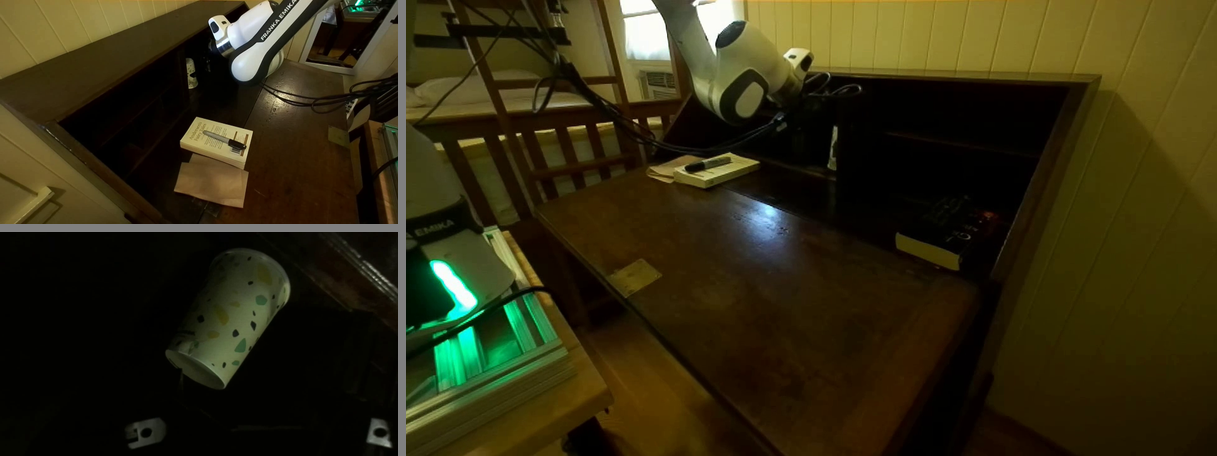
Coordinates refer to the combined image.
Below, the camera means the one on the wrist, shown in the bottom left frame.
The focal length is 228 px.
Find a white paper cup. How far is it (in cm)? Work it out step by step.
Position in the image: (233, 322)
Edge pixels: (197, 294), (258, 338)
Span in the image = √((258 - 197)² + (338 - 294)²) = 75 px
Actual span ≈ 6.5 cm
Depth = focal length × actual span / span in the image = 228 × 6.5 / 75 = 19.8 cm
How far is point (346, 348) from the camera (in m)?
0.187
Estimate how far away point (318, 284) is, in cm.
19.6
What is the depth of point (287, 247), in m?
0.183
